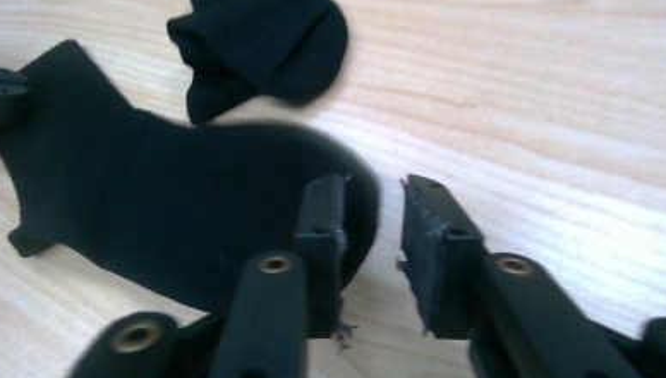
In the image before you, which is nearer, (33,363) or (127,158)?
(33,363)

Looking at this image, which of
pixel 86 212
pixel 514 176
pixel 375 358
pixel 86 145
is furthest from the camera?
pixel 86 145

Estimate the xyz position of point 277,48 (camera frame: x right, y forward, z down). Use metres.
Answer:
(-0.029, 0.198, -0.074)

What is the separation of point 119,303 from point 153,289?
16 millimetres

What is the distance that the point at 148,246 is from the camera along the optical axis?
6.91 inches

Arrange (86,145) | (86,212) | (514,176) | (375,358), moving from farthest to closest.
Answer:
(86,145) → (86,212) → (514,176) → (375,358)

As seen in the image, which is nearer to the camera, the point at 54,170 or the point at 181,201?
the point at 181,201

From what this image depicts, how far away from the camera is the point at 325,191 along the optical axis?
0.093m

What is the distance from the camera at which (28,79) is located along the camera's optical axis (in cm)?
23.3

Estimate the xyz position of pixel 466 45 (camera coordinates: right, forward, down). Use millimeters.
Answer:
(75, 210, -81)

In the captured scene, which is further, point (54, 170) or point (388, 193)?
point (54, 170)

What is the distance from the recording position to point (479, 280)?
2.83 inches

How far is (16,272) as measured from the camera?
0.590 feet

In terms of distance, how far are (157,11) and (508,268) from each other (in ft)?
0.952

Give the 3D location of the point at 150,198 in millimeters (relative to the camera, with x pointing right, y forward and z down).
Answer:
(-92, 187, 5)

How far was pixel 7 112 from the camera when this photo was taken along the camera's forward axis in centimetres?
21.6

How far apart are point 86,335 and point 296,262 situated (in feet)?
0.468

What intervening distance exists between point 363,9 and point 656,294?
0.687 ft

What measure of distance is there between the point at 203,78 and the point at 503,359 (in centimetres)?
19.4

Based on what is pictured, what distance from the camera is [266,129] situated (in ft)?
0.642

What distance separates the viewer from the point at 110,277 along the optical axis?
17.2 centimetres

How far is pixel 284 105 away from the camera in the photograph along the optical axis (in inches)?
8.14

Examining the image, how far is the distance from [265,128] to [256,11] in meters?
0.065
